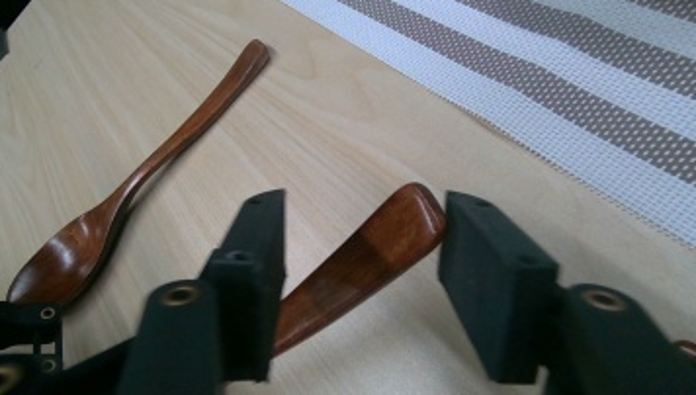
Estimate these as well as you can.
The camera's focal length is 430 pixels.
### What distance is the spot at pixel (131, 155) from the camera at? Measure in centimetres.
23.3

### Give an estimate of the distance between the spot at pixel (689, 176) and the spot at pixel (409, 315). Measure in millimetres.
89

